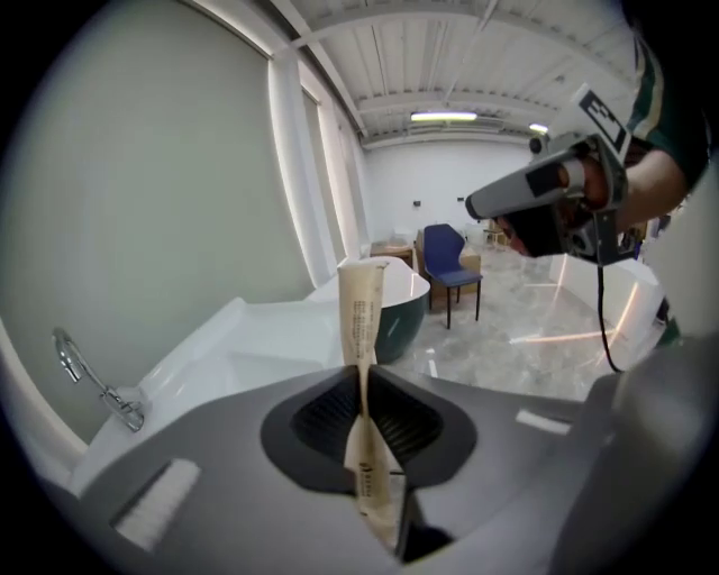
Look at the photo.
Relative to the camera, the spot at x=280, y=251 sits at a depth of 1.03 metres.
Comparing the spot at x=411, y=207 with the spot at x=317, y=163, the object at greater depth is the spot at x=411, y=207.
The photo places the spot at x=394, y=143 at a depth of 3.03 metres.
From the look of it, the spot at x=419, y=142 is 3.00 metres from the camera.
